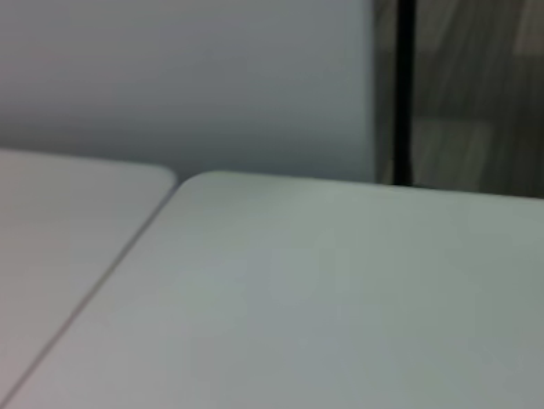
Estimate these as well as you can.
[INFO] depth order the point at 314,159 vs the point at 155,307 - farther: The point at 314,159
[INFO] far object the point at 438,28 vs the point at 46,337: The point at 438,28
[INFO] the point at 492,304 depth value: 54.1 cm
